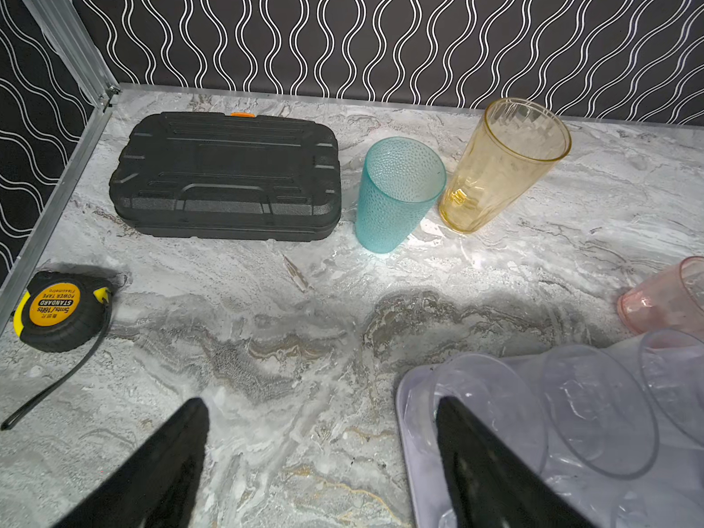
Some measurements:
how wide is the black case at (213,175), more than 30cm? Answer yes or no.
No

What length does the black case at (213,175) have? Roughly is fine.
24cm

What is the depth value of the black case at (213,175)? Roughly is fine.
32cm

